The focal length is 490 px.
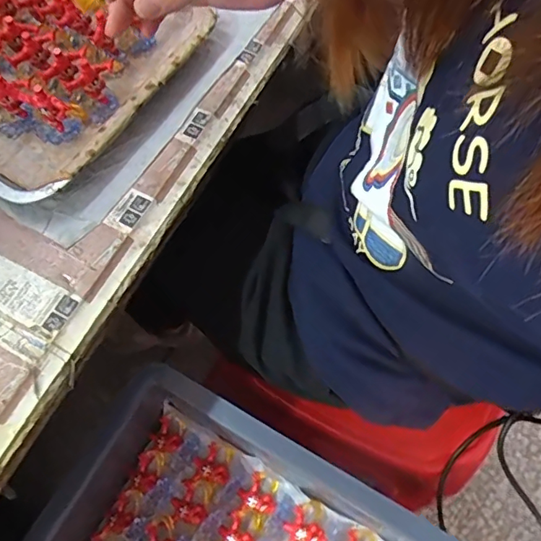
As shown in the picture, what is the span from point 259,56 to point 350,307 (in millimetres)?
244

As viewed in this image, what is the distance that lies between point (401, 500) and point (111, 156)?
1.667 feet

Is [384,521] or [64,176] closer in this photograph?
[64,176]

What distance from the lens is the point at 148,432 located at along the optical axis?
0.510 m

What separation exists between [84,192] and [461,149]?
0.278 m

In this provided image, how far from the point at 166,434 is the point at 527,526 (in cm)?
81.9

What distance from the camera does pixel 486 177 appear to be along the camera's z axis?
0.194m

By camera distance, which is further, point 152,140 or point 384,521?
point 384,521

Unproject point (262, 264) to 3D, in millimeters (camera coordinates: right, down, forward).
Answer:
(-9, -5, 451)

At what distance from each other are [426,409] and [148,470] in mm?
279

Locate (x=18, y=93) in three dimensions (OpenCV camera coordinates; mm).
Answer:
(-194, -136, 360)

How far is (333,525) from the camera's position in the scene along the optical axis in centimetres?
47.6

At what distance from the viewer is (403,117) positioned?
29.5 centimetres

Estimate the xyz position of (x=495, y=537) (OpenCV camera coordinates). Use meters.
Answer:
(0.415, 0.500, 0.975)

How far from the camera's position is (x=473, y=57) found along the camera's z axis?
21.1 centimetres

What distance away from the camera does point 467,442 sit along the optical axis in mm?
513

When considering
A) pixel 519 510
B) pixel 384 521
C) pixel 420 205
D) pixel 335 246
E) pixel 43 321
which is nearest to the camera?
pixel 420 205

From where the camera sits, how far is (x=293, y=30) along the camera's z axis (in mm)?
472

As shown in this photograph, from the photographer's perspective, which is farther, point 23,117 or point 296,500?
point 296,500

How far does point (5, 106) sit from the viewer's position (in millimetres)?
372

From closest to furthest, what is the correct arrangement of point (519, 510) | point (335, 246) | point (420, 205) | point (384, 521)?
point (420, 205), point (335, 246), point (384, 521), point (519, 510)

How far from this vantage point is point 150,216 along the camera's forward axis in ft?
1.220

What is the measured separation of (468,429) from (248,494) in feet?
0.749
